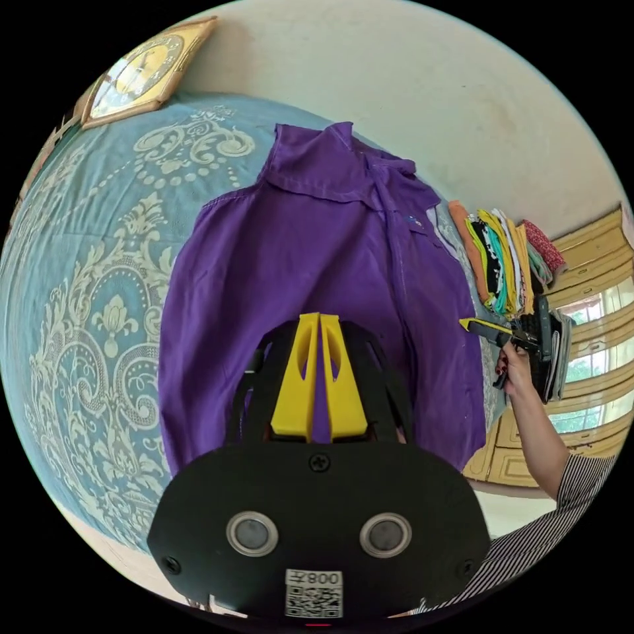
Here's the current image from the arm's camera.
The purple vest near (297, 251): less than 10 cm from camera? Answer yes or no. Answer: No
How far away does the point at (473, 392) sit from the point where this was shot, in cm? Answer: 31.5 cm, roughly.
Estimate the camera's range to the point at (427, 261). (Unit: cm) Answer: Roughly 30.5 cm.
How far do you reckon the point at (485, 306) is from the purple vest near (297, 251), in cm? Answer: They're about 64.3 cm apart.
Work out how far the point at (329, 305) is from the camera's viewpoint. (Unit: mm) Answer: The camera is 188 mm from the point at (329, 305).
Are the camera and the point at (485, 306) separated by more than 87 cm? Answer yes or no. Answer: No
